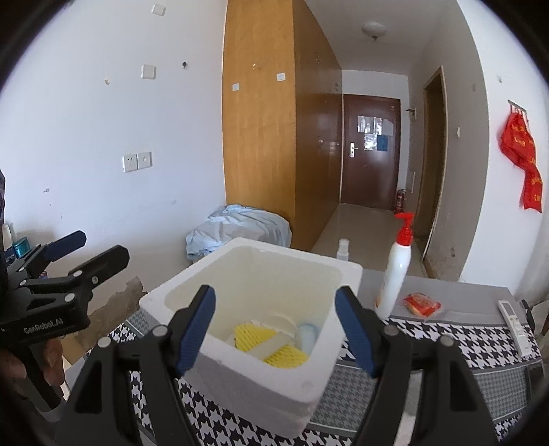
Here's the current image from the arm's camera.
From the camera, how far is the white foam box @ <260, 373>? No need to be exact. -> 0.11 metres.
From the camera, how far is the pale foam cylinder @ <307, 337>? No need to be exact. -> 0.26 metres.
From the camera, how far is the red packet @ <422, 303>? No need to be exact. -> 0.33 metres.
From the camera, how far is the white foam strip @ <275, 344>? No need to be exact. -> 0.24 metres.
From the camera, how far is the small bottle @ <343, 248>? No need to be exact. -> 0.37 metres.
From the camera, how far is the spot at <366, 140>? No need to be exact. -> 3.15 metres.
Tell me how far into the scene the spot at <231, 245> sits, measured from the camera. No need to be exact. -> 0.28 metres.
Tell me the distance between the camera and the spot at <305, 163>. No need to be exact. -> 1.53 metres.
